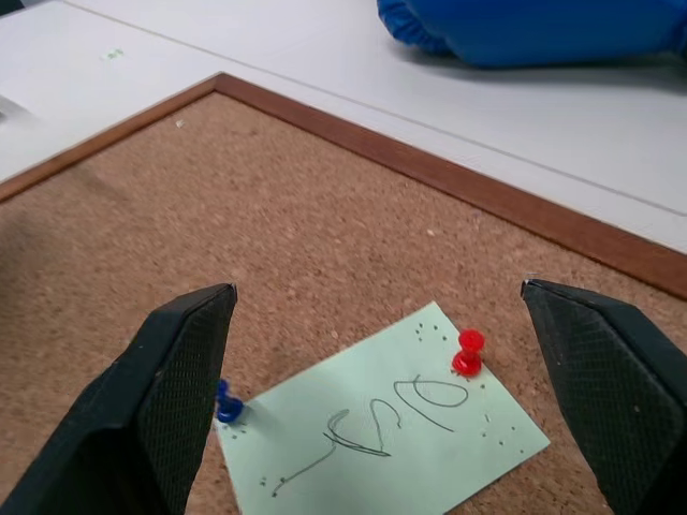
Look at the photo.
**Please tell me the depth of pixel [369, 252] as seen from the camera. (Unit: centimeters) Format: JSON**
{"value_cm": 16.1}

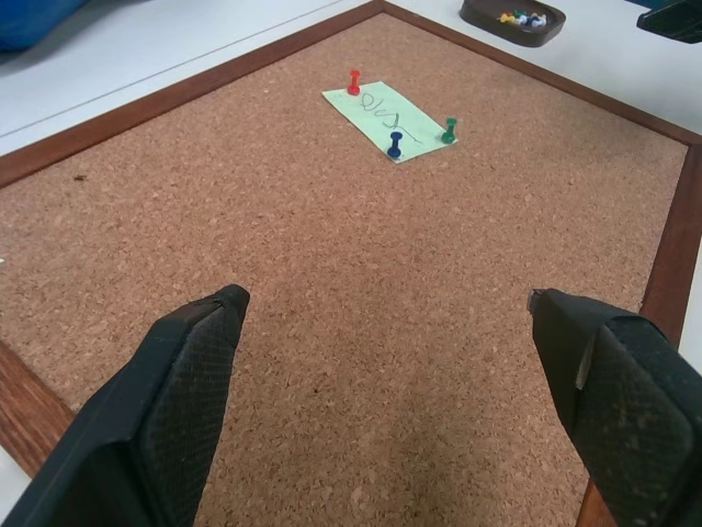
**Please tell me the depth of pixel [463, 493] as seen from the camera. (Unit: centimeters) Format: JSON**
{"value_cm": 14.3}

